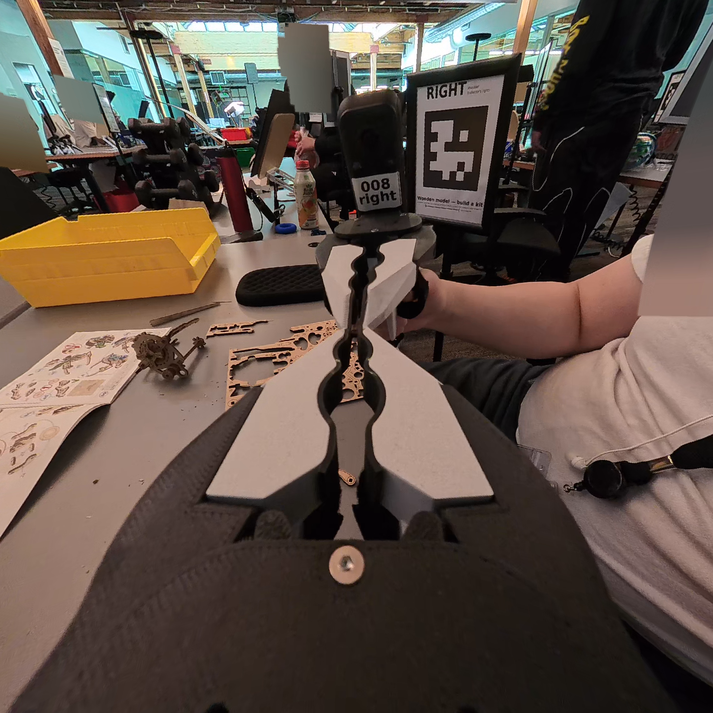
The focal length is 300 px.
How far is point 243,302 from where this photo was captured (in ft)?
1.634

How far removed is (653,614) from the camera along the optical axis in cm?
22.9

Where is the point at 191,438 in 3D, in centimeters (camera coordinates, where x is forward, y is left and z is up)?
(28.9, 15.9, -7.9)

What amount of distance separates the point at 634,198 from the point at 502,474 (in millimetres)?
4208

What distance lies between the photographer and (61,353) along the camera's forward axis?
15.89 inches

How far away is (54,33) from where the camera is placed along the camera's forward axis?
175.58 inches

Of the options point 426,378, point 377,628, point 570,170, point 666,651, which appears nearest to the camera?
point 377,628

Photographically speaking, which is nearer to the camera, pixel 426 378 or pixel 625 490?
pixel 426 378

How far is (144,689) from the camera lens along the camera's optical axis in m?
0.039

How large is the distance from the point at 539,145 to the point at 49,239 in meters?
1.654

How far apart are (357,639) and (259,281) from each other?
1.784 feet

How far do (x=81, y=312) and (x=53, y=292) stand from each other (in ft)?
0.186

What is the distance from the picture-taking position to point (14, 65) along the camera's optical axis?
14.825ft

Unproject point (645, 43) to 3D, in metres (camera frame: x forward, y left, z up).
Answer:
(0.966, -0.933, 1.011)

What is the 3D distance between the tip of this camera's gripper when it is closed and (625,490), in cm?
25.5

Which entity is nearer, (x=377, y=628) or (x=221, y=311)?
(x=377, y=628)

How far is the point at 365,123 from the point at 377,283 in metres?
0.127

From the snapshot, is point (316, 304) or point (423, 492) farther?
point (316, 304)

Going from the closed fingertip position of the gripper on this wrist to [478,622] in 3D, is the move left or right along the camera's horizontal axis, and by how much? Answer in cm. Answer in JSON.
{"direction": "right", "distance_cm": 1.8}

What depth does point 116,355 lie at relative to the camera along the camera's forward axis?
397 millimetres

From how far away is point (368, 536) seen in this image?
8.53 inches

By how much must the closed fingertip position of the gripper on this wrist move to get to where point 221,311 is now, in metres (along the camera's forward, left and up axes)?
(0.334, 0.220, 0.058)

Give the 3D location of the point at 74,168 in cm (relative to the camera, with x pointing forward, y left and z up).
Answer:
(338.8, 319.5, 213.1)

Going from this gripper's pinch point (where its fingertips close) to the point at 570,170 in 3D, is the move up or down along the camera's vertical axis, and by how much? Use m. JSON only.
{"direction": "up", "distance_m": 0.748}

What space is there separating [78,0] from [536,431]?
774.4 cm

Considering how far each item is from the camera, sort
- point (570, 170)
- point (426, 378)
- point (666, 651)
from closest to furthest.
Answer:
point (426, 378) → point (666, 651) → point (570, 170)

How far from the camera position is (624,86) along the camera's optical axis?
3.375ft
